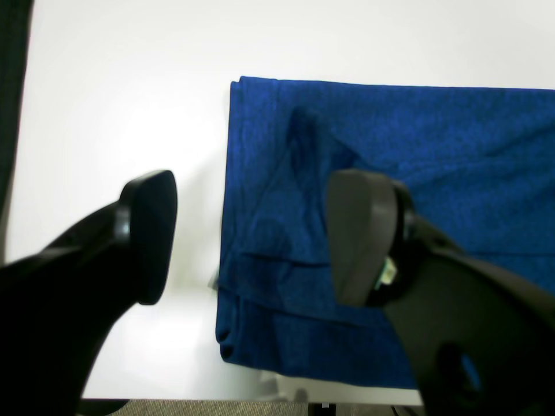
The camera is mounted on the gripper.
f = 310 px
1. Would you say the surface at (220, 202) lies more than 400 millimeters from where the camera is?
No.
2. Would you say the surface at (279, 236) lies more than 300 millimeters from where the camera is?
No.
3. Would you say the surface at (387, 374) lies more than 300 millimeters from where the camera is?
No.
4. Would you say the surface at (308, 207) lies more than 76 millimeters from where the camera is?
Yes.
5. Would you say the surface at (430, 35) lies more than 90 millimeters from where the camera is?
Yes.
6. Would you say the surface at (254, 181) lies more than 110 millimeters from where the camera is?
Yes.
